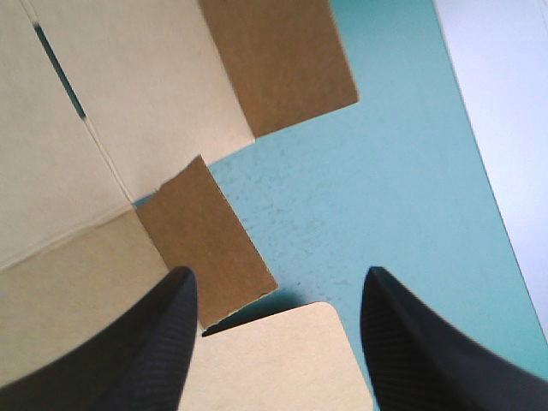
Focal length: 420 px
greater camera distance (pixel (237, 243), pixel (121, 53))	Pixel (121, 53)
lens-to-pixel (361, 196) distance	37.2 centimetres
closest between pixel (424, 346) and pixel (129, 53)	Pixel (424, 346)
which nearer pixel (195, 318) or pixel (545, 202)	Pixel (195, 318)
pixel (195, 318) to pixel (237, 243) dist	10.5 centimetres
